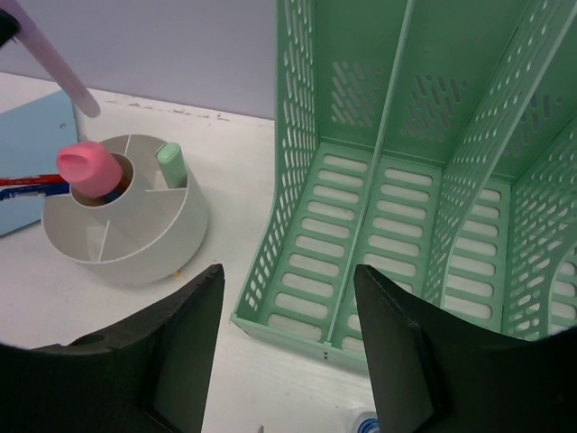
Query: Along the approach direction, how far is the file rack at <406, 180> past the fingertips? Round it.
Result: The along-axis distance from the fingertips to the file rack at <406, 180> works out to 0.24 m.
Query: Where's the file rack at <406, 180> relative to the claw, left or right?
Result: With the gripper as reference, the file rack at <406, 180> sits to the right.
